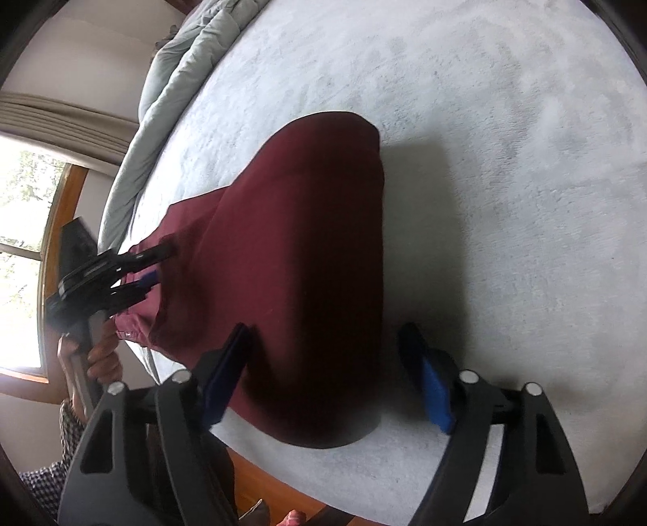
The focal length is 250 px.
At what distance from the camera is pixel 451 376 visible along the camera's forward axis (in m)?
0.071

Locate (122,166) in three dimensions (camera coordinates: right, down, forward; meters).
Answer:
(-0.704, -0.354, 0.592)

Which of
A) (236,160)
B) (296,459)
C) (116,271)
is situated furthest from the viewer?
(236,160)

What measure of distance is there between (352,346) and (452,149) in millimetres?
118

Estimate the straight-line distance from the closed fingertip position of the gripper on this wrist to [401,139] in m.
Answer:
0.127

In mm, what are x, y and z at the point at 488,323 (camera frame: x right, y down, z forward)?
(75, 25, 97)

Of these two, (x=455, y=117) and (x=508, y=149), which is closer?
(x=508, y=149)

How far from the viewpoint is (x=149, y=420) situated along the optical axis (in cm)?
5.4

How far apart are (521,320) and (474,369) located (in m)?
0.032

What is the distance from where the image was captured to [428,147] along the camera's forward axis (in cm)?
12.7

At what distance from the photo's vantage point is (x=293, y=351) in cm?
9.6

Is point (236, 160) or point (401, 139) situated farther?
point (236, 160)

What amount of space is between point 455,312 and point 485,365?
30 mm

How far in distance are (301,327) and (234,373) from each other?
34 mm

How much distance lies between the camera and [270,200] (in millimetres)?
110

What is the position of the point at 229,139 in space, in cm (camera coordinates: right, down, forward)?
(-14.2, -19.0, 31.4)

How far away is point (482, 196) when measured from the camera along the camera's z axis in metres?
0.106

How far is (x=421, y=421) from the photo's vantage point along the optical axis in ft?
0.348

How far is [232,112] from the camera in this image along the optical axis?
34.8cm

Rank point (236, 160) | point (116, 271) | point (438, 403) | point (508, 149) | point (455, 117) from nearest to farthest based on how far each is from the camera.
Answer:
point (438, 403) < point (508, 149) < point (455, 117) < point (116, 271) < point (236, 160)

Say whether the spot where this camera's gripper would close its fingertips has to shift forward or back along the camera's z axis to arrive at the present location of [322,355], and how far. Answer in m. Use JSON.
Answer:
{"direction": "back", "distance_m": 0.033}

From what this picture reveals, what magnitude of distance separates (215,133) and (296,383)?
17.06 inches

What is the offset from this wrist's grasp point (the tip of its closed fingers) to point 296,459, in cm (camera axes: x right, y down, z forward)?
(-2.4, 10.9, 2.1)

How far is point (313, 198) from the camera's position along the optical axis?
0.100 metres

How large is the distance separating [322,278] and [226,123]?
391 millimetres

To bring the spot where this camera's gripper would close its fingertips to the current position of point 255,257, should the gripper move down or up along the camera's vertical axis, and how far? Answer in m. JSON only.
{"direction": "up", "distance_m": 0.042}

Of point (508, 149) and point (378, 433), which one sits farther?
point (378, 433)
